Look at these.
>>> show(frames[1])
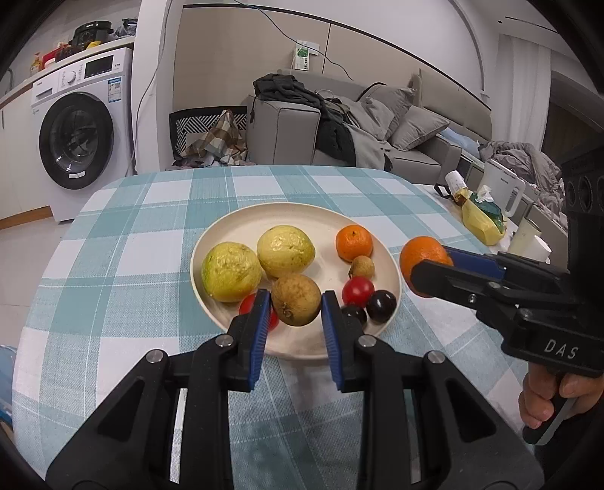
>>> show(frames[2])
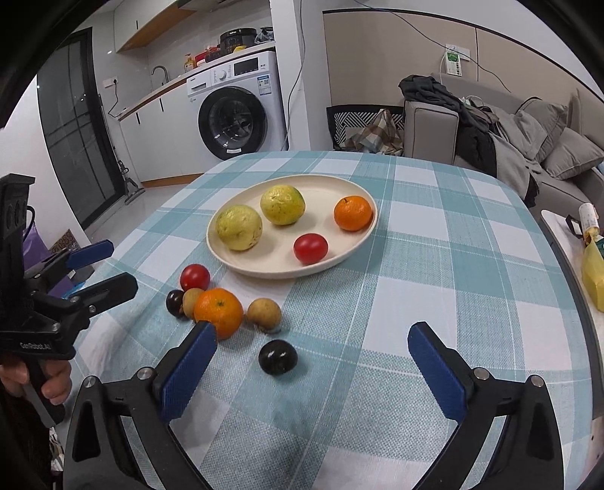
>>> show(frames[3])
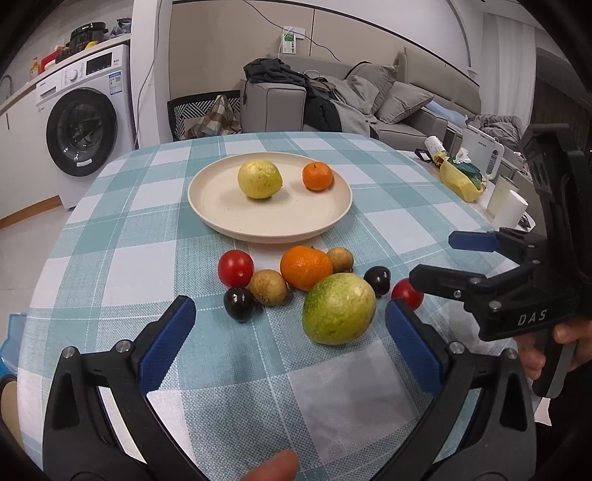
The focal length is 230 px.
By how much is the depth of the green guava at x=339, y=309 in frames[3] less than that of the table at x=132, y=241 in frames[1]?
10.2 cm.

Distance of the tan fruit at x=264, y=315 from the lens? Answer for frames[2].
About 16.5 cm.

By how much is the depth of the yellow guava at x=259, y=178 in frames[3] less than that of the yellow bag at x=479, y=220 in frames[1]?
24.8 cm.

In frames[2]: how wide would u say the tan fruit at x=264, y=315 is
About 2.7 cm.

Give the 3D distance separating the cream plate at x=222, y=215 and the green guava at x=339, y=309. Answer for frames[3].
About 17.3 cm.

